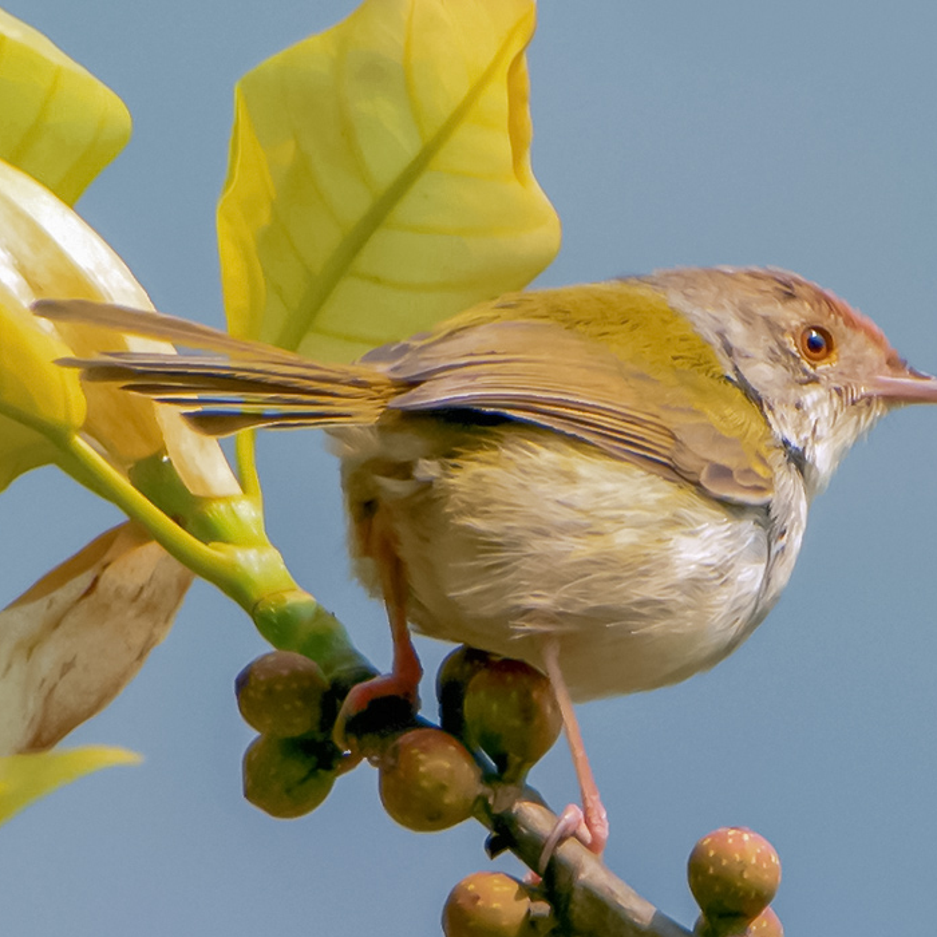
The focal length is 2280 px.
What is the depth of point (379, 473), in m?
0.28
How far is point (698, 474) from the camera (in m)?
0.29
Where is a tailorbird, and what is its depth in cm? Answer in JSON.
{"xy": [565, 466], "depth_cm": 27.7}
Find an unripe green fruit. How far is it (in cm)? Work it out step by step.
Position in the image: (510, 715)
Edges: (498, 659), (524, 777)
Apparent size = sqrt((524 - 498)^2 + (777 - 659)^2) = 121 px
Actual size: about 1.2 cm
Depth = focal length * actual size / apparent size = 2280 * 1.2 / 121 = 22.6 cm
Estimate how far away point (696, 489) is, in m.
0.29
